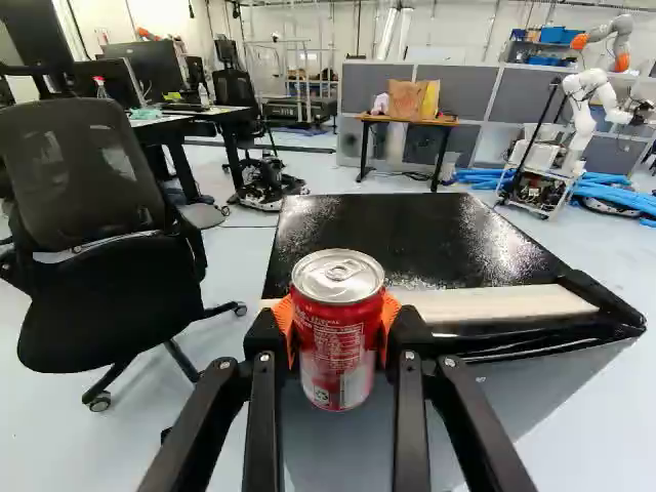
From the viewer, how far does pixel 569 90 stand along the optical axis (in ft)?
6.07

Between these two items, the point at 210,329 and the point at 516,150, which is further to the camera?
the point at 516,150

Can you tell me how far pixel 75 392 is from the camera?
37.38 inches

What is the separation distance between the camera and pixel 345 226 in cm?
46.0

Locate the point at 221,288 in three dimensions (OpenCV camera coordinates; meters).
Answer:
(-0.679, 0.192, 1.443)

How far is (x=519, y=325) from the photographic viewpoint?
0.29 meters

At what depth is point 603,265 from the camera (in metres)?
1.77

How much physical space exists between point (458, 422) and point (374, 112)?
291.3cm

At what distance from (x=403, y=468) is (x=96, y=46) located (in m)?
8.67

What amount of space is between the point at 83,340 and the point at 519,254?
3.238 feet

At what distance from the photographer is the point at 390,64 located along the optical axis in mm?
2590

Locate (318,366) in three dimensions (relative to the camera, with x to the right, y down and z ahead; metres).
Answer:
(-0.012, 0.072, 0.159)

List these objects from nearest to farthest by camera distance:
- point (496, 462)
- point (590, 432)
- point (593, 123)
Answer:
point (496, 462) → point (590, 432) → point (593, 123)

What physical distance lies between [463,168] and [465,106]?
0.68 metres

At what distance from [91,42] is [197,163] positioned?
498.0 cm

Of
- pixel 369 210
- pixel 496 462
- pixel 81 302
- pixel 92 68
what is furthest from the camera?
pixel 92 68

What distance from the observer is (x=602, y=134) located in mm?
2558

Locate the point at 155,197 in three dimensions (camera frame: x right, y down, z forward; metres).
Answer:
(-0.603, -0.194, 0.808)

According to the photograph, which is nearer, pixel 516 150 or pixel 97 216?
pixel 97 216

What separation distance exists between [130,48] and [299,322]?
2.61 m

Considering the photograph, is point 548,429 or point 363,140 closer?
point 548,429

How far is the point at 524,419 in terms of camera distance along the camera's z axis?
0.39 meters

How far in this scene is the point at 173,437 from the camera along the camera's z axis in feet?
0.29
